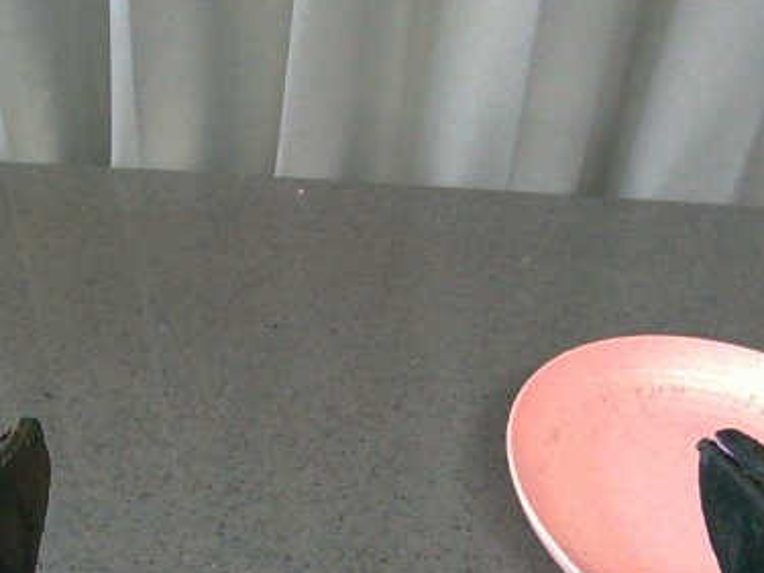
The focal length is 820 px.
How much up-down offset separates the plate at (x=640, y=478) from the TCP's approach line in the tool frame?
A) up by 22.9 cm
B) down by 22.9 cm
=> B) down by 22.9 cm
Report the distance the plate at (x=640, y=478) lies ahead of the fingertips along the gripper's heading.
A) 23.6 cm
B) 46.4 cm
=> A) 23.6 cm
If you want to line up with the plate at (x=640, y=478), is it a left or a right move?
A) left
B) right
=> B) right
